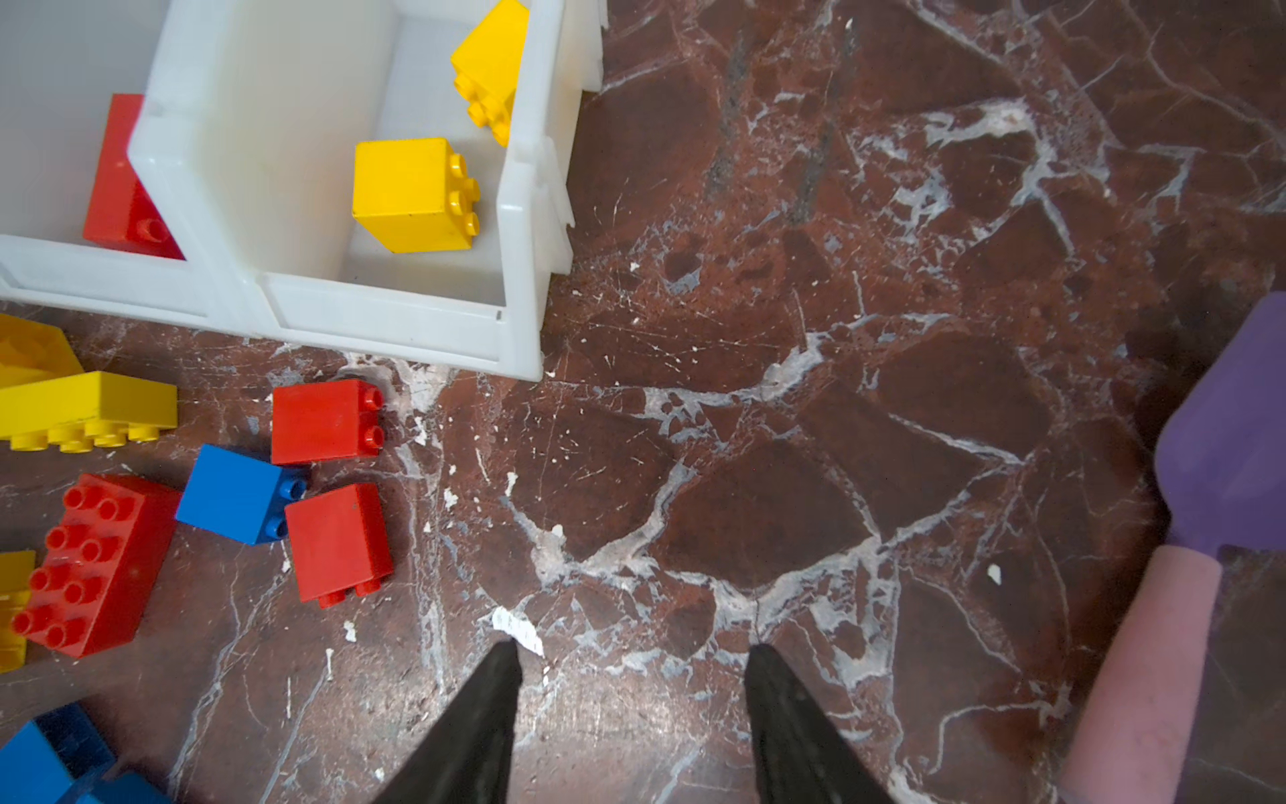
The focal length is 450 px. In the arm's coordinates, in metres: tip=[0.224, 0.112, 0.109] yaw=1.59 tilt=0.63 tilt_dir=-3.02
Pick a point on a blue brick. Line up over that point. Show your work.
Blue brick: pixel (238, 492)
Where the gripper would land: (640, 569)
Error right in the image ≈ -0.171 m
Error up in the image ≈ 0.031 m
Image right, in the arm's axes = (cos(yaw), sin(yaw)) = (cos(1.59), sin(1.59)) = (-0.019, 1.000)
Image up, in the arm's axes = (-sin(yaw), cos(yaw)) = (-1.000, -0.019)
Move = error right · image right + error up · image up = -0.171 · (-0.019, 1.000) + 0.031 · (-1.000, -0.019) = (-0.028, -0.172) m
Target = tip + move = (0.224, 0.112) + (-0.028, -0.172) = (0.196, -0.060) m
Length of the move = √((-0.028)² + (-0.172)²) = 0.174 m
Lined up before moving (within 0.02 m)? 0.174 ≥ 0.02, so no
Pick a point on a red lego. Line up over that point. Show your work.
Red lego: pixel (332, 523)
Where the gripper would land: (640, 569)
Error right in the image ≈ -0.129 m
Error up in the image ≈ 0.019 m
Image right, in the arm's axes = (cos(yaw), sin(yaw)) = (cos(1.59), sin(1.59)) = (-0.019, 1.000)
Image up, in the arm's axes = (-sin(yaw), cos(yaw)) = (-1.000, -0.019)
Move = error right · image right + error up · image up = -0.129 · (-0.019, 1.000) + 0.019 · (-1.000, -0.019) = (-0.017, -0.129) m
Target = tip + move = (0.224, 0.112) + (-0.017, -0.129) = (0.207, -0.017) m
Length of the move = √((-0.017)² + (-0.129)²) = 0.130 m
Lined up before moving (within 0.02 m)? 0.130 ≥ 0.02, so no
